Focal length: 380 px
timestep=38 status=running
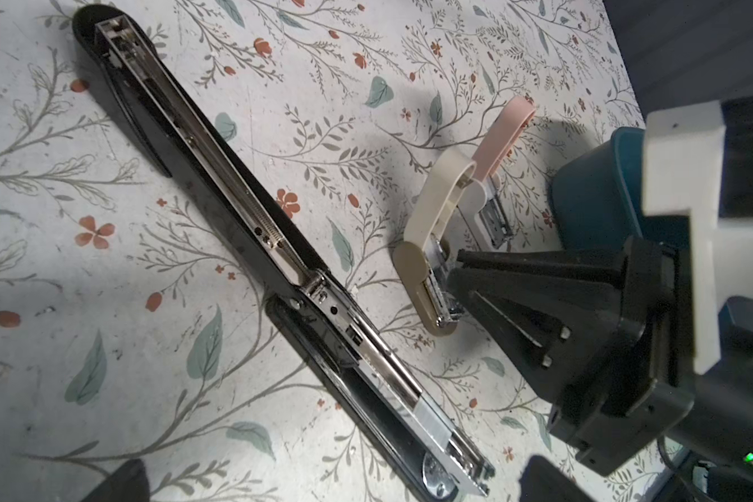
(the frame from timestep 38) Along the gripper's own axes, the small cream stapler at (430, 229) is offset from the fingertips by 5.8 cm right, 0.5 cm up and 14.1 cm forward.
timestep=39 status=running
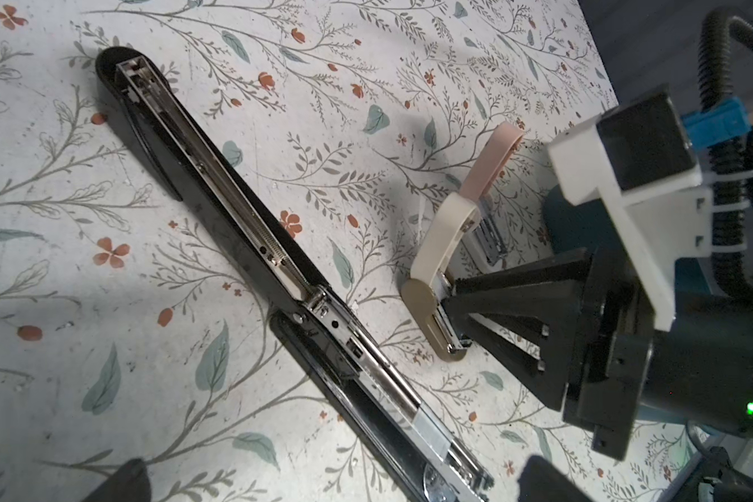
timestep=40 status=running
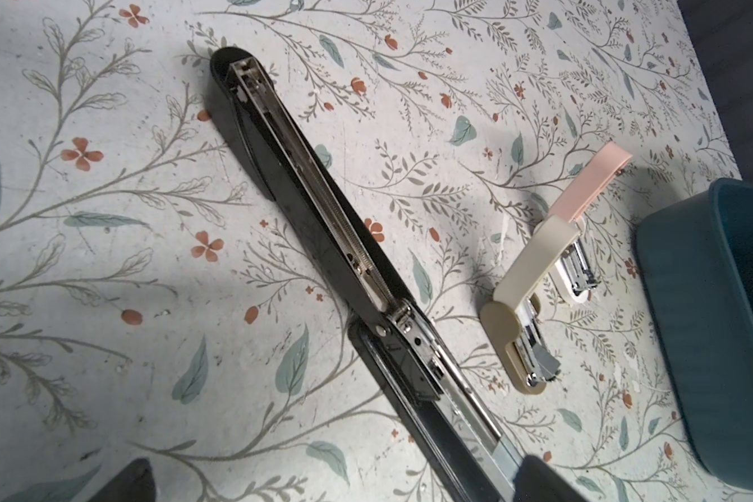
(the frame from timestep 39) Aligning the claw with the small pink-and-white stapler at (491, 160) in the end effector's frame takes 11.4 cm right and 2.9 cm up.
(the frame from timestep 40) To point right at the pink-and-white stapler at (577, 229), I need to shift 12.8 cm right and 1.4 cm up.
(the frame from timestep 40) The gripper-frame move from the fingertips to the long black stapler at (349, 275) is 0.9 cm right, 0.1 cm up and 9.8 cm forward.
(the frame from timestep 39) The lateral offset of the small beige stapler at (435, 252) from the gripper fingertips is 6.3 cm right.
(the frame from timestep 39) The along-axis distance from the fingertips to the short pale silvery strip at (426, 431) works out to 7.9 cm.
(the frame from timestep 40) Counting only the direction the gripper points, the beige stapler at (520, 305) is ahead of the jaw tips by 12.8 cm.
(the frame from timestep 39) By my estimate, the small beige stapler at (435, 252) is 22.6 cm from the camera.
